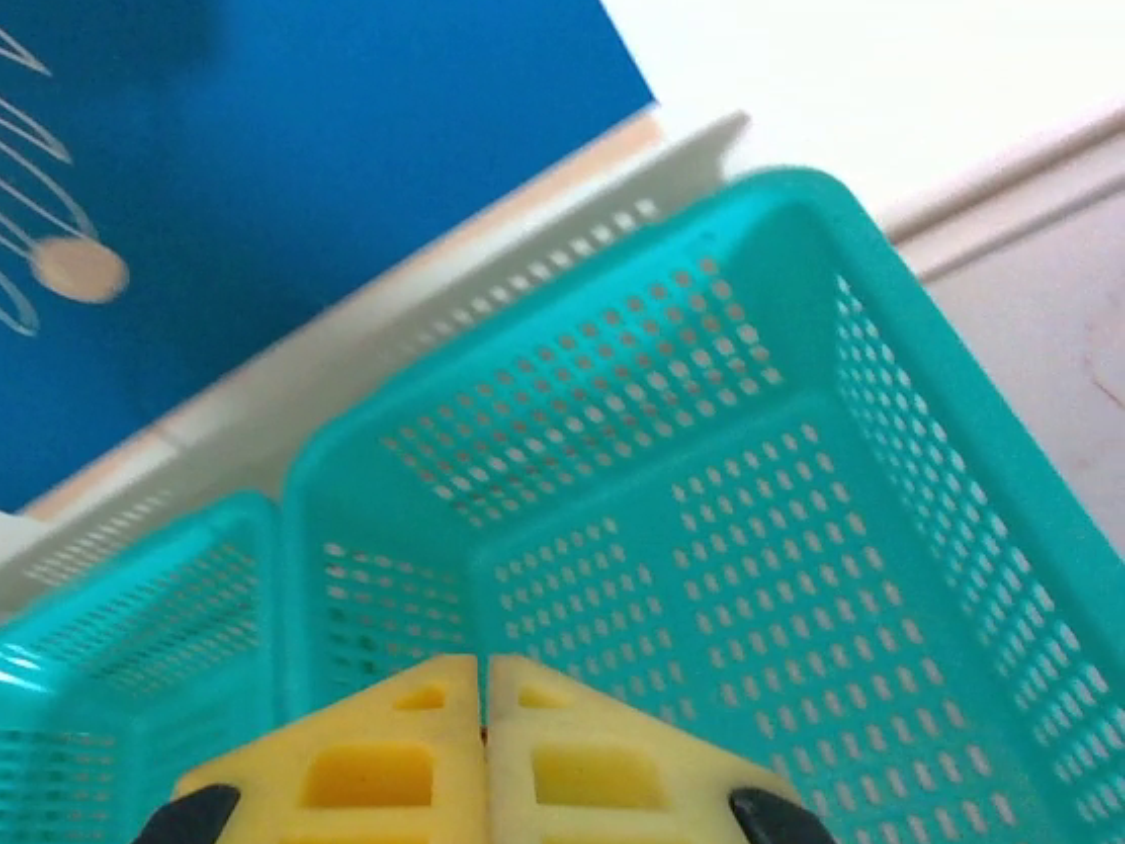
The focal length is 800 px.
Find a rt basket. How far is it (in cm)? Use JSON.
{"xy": [717, 478], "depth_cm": 35.8}
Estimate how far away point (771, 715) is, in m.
0.30
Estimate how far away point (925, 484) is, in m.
0.26
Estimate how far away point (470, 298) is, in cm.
37.1
